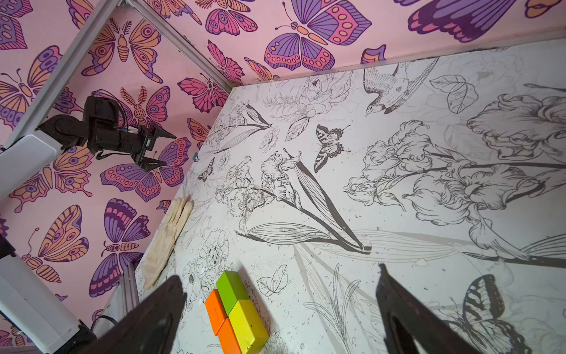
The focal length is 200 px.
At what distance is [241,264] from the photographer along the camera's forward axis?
379mm

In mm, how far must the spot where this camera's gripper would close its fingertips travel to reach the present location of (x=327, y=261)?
204

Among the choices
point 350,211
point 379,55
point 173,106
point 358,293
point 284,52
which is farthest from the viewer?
point 173,106

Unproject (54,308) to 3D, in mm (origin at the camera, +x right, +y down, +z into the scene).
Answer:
(-445, 252, 399)

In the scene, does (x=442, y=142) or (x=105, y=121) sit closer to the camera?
(x=442, y=142)

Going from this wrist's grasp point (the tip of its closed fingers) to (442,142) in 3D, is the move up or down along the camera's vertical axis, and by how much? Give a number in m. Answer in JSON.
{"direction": "up", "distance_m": 0.086}

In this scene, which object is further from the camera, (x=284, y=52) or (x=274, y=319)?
(x=284, y=52)

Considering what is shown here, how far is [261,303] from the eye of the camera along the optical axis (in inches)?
12.55

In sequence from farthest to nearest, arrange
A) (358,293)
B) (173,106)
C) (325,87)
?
1. (173,106)
2. (325,87)
3. (358,293)

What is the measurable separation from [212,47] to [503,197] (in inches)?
29.07

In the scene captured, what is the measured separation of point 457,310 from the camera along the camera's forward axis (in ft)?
0.60

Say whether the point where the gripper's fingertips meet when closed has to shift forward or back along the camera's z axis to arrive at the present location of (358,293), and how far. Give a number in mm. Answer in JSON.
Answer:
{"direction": "forward", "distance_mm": 144}

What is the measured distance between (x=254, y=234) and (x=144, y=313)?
12.67 inches

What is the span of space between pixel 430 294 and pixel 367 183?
13.3 cm

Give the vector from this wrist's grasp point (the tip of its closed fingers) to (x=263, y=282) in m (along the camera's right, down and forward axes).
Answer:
(-0.024, 0.118, 0.235)

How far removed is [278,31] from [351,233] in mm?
424

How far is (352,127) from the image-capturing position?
13.29 inches

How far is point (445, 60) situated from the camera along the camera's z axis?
281 millimetres

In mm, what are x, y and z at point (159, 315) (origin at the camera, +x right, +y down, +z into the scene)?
(-47, 52, 78)

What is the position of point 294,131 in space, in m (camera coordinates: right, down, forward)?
(0.037, -0.085, 0.429)

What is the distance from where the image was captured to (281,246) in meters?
0.34

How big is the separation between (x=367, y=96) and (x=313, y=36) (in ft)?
0.57

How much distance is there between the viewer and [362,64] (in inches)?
15.97

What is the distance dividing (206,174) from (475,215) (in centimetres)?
59.2

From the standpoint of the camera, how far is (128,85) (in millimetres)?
628

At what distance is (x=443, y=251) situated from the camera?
0.20 metres
